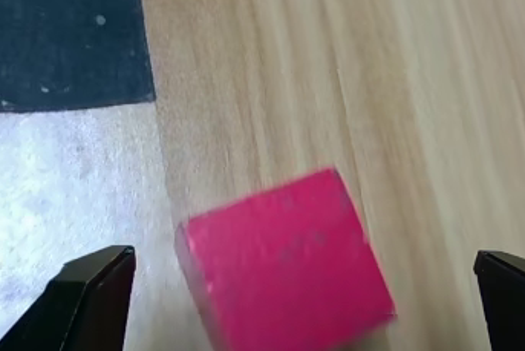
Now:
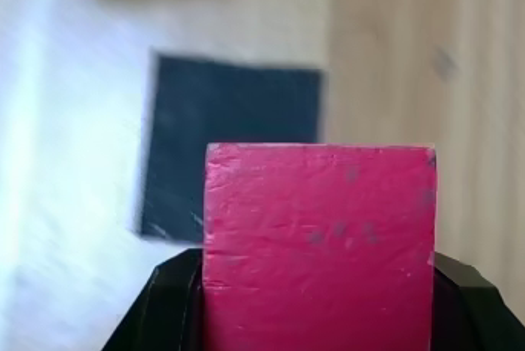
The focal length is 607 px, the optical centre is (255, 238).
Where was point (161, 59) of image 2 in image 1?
out of view
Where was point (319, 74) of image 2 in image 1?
out of view
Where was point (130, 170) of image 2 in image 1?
out of view
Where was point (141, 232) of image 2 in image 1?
out of view
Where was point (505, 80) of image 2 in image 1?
out of view
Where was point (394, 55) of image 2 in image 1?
out of view
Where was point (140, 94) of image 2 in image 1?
out of view
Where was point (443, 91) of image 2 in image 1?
out of view
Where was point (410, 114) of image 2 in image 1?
out of view
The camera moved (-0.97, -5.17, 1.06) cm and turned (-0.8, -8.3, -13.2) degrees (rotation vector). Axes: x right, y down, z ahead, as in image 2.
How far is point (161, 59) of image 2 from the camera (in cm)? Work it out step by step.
Match in image 1: out of view, so can't triangulate
Depth by eye ≈ 17.5 cm
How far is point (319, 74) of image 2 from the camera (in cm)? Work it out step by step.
Match in image 1: out of view, so can't triangulate
Depth by eye ≈ 17.6 cm
